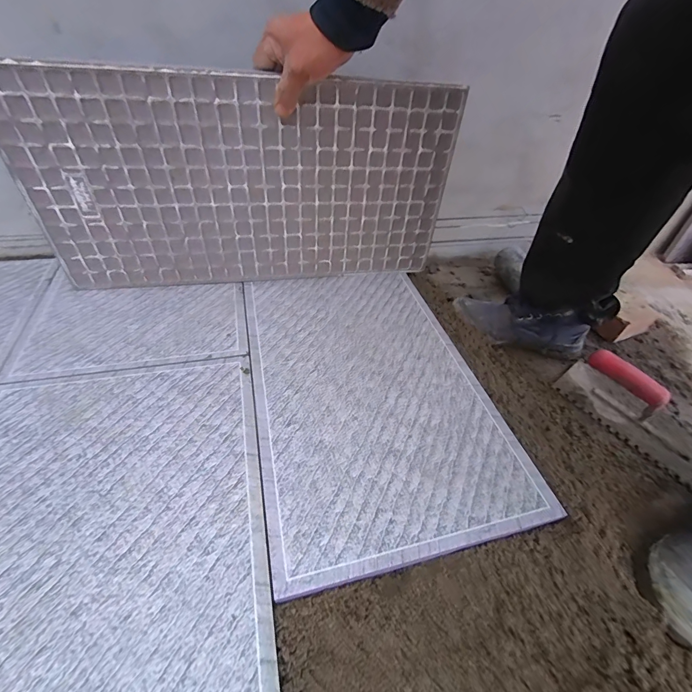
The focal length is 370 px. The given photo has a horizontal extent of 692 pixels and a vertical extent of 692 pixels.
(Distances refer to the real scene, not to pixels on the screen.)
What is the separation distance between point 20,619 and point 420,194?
662 millimetres

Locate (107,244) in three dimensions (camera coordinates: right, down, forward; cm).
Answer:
(-35.4, -15.1, 54.8)

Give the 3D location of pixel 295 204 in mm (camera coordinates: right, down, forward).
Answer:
(-77, -216, 561)

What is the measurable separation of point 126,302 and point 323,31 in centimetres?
46.0

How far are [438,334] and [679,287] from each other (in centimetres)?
79.9

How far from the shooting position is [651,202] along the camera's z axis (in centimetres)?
46.4

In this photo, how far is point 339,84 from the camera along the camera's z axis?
18.23 inches

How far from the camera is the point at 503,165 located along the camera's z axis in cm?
75.1

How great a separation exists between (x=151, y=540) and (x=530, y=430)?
44.4 cm

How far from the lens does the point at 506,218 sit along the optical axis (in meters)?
0.831

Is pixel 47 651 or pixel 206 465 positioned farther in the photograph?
pixel 206 465

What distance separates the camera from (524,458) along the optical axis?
1.377 ft

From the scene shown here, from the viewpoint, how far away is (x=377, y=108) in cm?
49.0

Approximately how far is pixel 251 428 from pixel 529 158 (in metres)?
0.759

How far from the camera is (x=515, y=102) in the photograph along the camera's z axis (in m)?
0.679

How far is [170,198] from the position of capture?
0.521 m

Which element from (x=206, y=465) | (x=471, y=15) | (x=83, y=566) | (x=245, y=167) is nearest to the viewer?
(x=83, y=566)

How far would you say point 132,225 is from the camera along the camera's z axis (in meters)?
0.536

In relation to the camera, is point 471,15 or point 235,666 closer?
point 235,666

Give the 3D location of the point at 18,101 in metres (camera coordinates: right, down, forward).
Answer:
(-0.369, -0.276, 0.418)

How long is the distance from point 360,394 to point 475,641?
0.872ft

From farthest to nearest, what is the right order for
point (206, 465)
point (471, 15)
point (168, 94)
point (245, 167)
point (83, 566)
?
point (471, 15)
point (245, 167)
point (168, 94)
point (206, 465)
point (83, 566)

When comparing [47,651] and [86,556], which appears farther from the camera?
[86,556]
